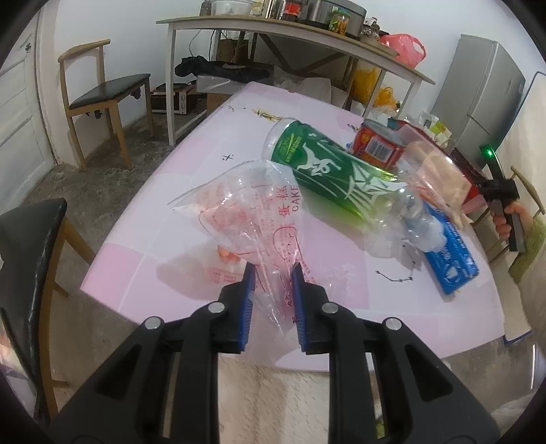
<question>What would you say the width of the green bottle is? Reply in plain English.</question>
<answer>For the green bottle, the width is 2.2 inches.</answer>
